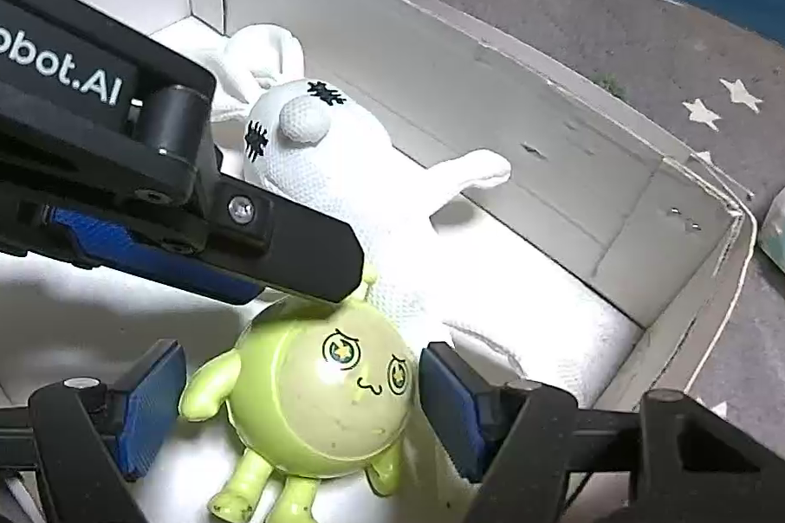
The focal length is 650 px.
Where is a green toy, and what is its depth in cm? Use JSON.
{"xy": [321, 399], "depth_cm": 12.7}
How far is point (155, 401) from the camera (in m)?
0.110
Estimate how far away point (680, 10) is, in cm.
38.4
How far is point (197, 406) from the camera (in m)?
0.133
